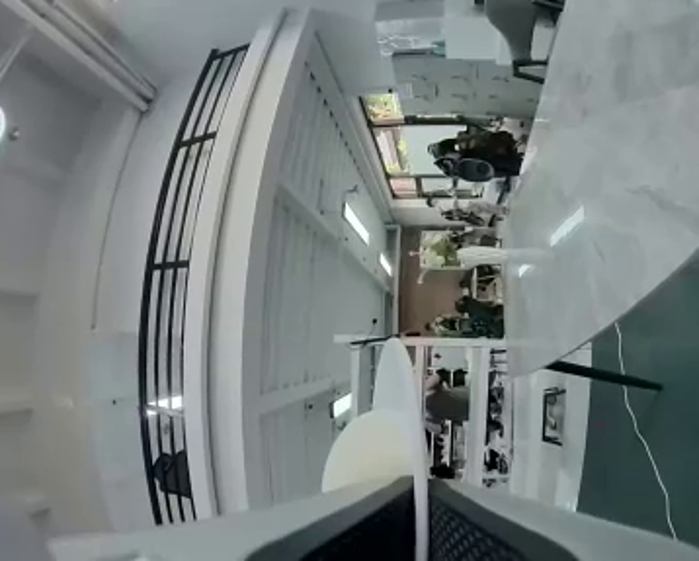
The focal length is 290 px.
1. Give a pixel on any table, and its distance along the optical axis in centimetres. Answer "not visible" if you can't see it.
(647, 114), 25 centimetres
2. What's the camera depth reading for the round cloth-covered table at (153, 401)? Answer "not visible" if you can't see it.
not visible
